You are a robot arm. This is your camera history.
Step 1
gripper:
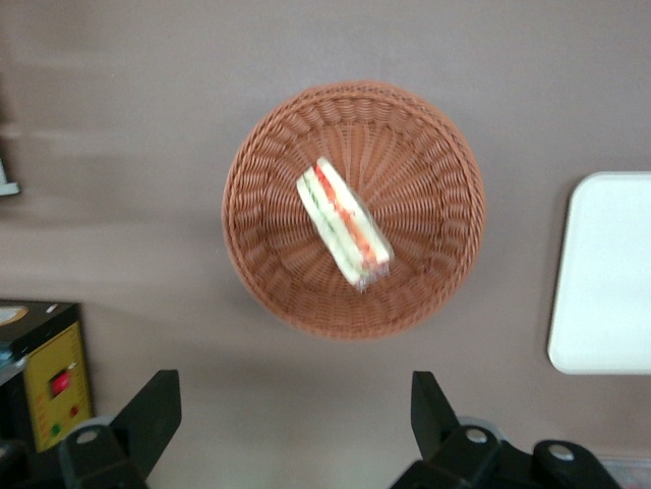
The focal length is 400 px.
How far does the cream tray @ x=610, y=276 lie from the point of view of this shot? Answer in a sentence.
The cream tray @ x=610, y=276 has a depth from the camera of 505 millimetres.

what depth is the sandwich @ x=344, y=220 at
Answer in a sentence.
Measured from the camera, the sandwich @ x=344, y=220 is 402 millimetres away.

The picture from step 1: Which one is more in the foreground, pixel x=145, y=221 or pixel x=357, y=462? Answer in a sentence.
Between pixel x=145, y=221 and pixel x=357, y=462, the one that comes first in depth is pixel x=145, y=221.

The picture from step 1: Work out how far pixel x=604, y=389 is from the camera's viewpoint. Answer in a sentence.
The distance between the lens and pixel x=604, y=389 is 548 millimetres.

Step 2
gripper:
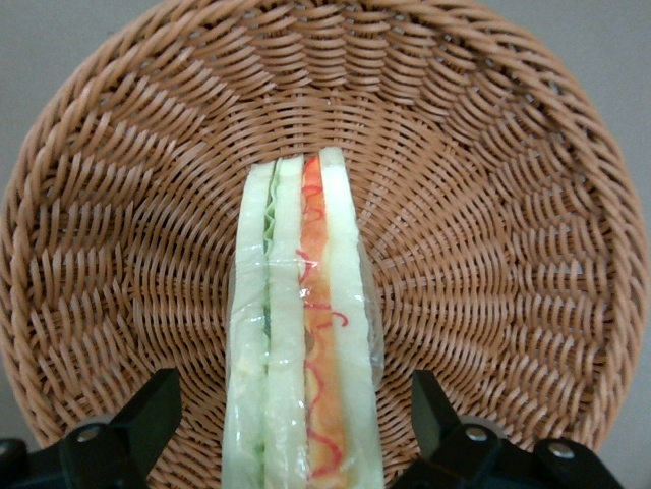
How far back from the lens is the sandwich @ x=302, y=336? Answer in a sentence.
Judging by eye, the sandwich @ x=302, y=336 is 131 millimetres from the camera.

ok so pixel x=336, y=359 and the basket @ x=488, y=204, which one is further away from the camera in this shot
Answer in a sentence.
Of pixel x=336, y=359 and the basket @ x=488, y=204, the camera is farther from the basket @ x=488, y=204.

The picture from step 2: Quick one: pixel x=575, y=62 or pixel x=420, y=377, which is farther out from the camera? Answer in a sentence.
In terms of distance to the camera, between pixel x=420, y=377 and pixel x=575, y=62 the larger belongs to pixel x=575, y=62.

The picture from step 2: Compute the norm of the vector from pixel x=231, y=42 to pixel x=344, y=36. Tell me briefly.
Straight-line distance, pixel x=231, y=42 to pixel x=344, y=36: 50 millimetres.

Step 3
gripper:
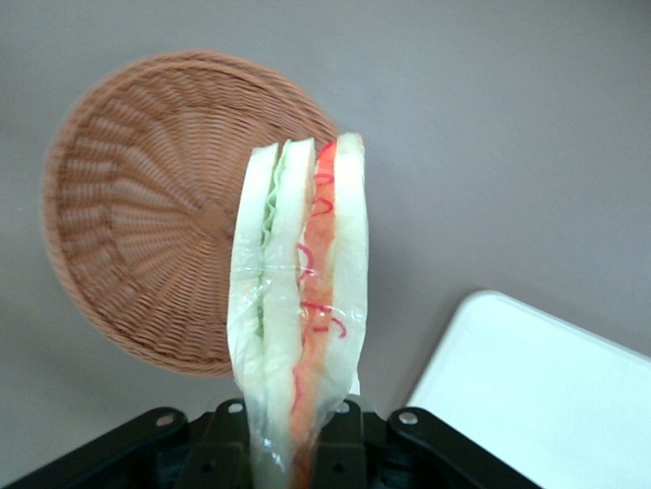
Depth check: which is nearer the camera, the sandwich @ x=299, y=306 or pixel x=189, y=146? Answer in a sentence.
When the sandwich @ x=299, y=306 and pixel x=189, y=146 are compared by distance to the camera, the closer is the sandwich @ x=299, y=306.

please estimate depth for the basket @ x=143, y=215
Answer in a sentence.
Relative to the camera, the basket @ x=143, y=215 sits at a depth of 396 millimetres.

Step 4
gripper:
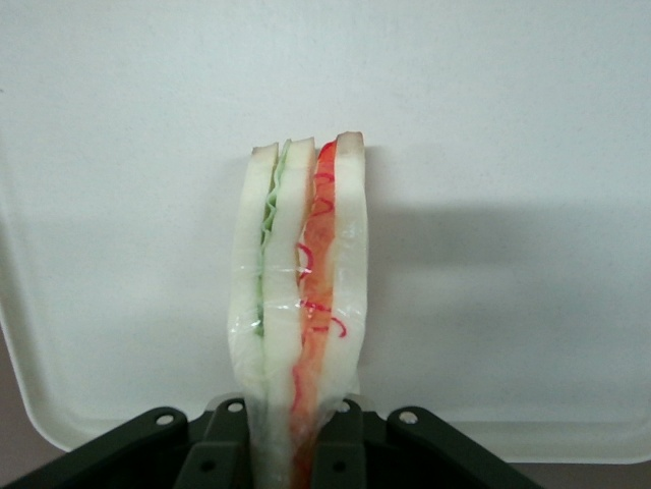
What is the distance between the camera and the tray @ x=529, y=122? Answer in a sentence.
The camera depth at the tray @ x=529, y=122 is 185 millimetres.

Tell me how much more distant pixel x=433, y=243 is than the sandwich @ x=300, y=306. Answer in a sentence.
With the sandwich @ x=300, y=306 set to zero depth, pixel x=433, y=243 sits at 86 millimetres.

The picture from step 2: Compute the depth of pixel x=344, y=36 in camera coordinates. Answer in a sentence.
Pixel x=344, y=36 has a depth from the camera of 176 millimetres.

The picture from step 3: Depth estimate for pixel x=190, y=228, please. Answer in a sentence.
Relative to the camera, pixel x=190, y=228 sits at a depth of 398 millimetres.

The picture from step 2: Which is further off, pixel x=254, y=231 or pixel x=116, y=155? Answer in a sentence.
Between pixel x=254, y=231 and pixel x=116, y=155, the one lying at greater depth is pixel x=116, y=155.

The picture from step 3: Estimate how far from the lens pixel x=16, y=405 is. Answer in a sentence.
The depth of pixel x=16, y=405 is 454 millimetres.

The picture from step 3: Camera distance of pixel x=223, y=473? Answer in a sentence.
Pixel x=223, y=473 appears at a camera distance of 84 millimetres.

